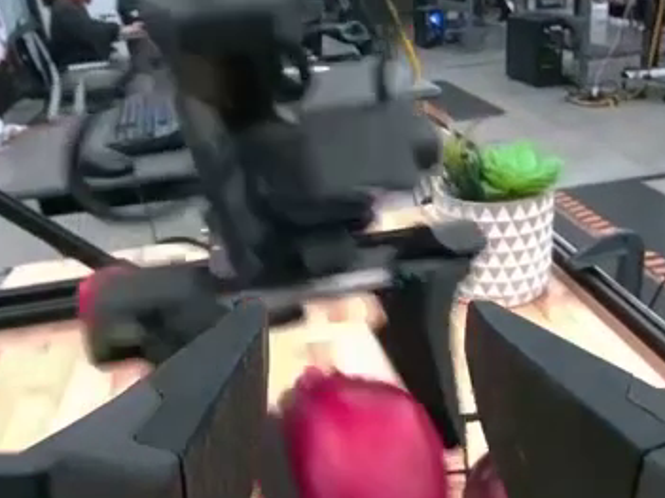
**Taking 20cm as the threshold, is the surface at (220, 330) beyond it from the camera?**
No

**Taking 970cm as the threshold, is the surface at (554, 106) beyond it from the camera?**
No

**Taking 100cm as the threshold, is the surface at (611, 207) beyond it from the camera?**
Yes

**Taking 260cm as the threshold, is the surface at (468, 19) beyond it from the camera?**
Yes

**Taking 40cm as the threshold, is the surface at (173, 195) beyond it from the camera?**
Yes

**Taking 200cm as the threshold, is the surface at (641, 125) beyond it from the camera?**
Yes

